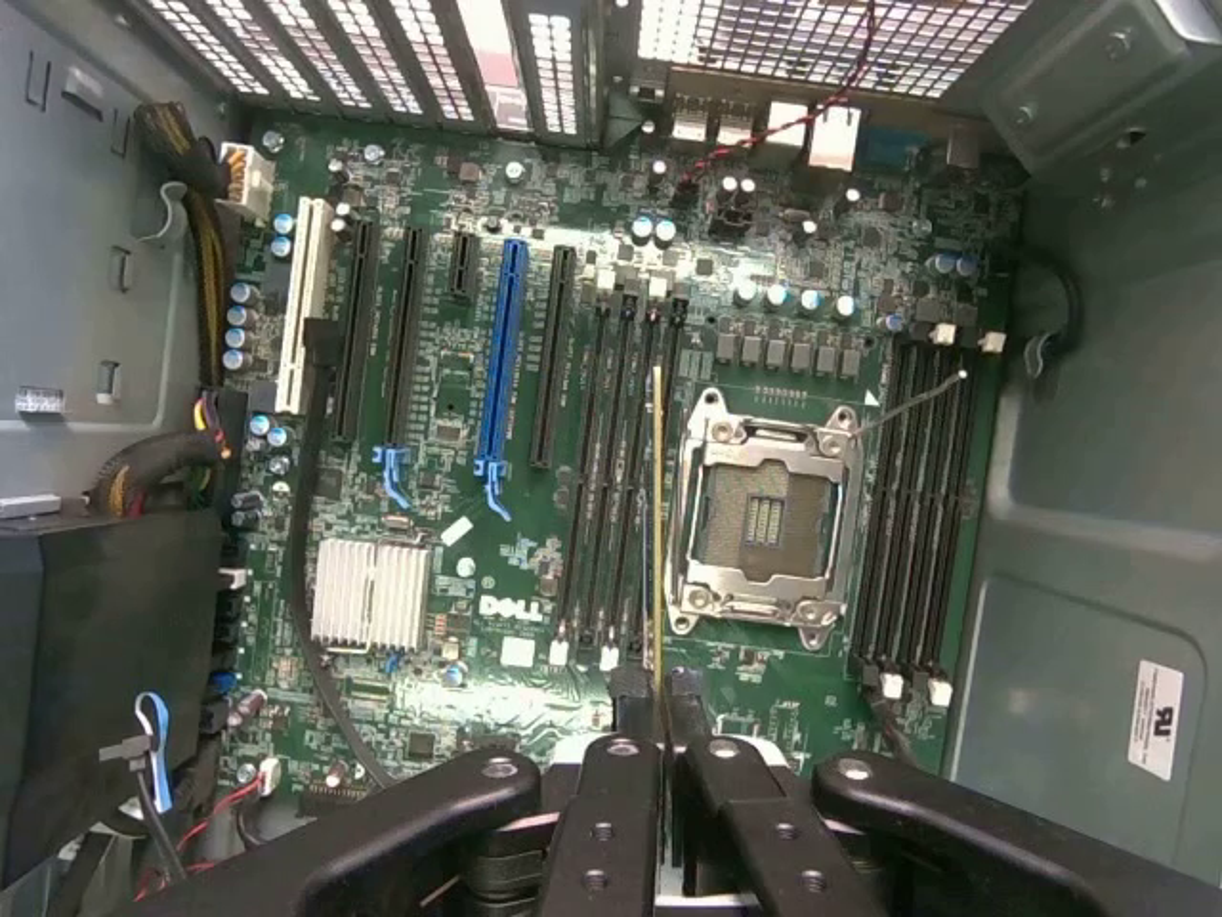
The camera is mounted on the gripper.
[INFO] depth reading for the heatsink at (371, 583): 30.8cm
[INFO] the heatsink at (371, 583) breadth: 4.5cm
[INFO] real distance the motherboard at (506, 285) to the heatsink at (371, 583): 13.4cm
